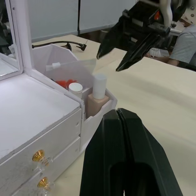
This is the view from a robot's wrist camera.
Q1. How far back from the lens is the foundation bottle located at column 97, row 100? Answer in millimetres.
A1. about 300 mm

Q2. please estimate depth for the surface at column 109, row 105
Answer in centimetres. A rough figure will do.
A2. about 31 cm

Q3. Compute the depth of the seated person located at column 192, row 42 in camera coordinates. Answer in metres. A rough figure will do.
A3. about 0.90 m

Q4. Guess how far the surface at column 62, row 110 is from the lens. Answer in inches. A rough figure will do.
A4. about 8 in

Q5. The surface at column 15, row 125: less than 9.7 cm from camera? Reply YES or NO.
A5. NO

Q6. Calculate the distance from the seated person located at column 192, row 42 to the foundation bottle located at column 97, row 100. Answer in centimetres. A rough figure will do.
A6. about 87 cm

